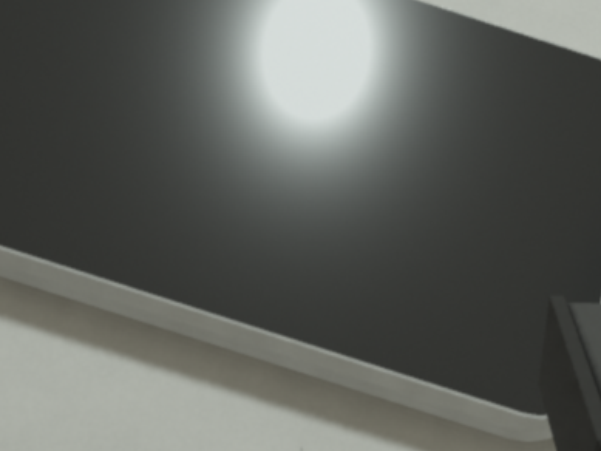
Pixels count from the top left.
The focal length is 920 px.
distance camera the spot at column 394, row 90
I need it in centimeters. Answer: 14.8 cm, roughly.
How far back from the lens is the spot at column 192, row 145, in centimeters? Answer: 14.1 cm.
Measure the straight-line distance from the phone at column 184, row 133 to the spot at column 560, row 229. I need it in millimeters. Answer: The distance is about 59 mm.
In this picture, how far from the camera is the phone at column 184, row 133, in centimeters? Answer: Close to 14.2 cm.
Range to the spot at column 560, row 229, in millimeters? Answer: The spot at column 560, row 229 sits about 139 mm away.
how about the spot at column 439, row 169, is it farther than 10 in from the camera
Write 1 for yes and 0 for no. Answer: 0
